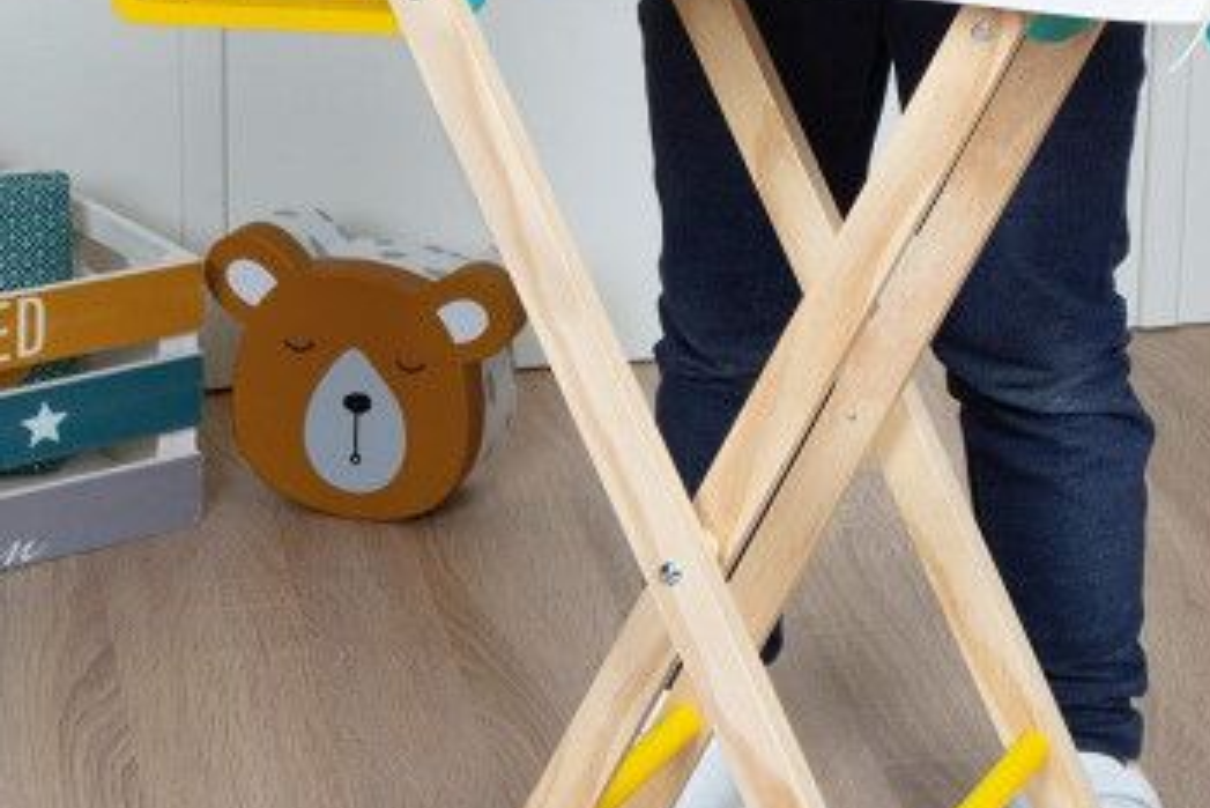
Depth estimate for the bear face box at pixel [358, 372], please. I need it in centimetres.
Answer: The distance between the lens and the bear face box at pixel [358, 372] is 335.3 centimetres.
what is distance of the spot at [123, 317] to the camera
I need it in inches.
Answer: The distance between the lens and the spot at [123, 317] is 130.6 inches.
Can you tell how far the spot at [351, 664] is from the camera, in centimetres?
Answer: From the lens, the spot at [351, 664] is about 313.2 centimetres away.
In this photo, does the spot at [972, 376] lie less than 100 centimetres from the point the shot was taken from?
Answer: no
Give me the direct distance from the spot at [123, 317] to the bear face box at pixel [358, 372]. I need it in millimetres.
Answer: The vector from the spot at [123, 317] to the bear face box at pixel [358, 372] has a length of 152 millimetres.
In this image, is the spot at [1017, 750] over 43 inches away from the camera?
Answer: yes
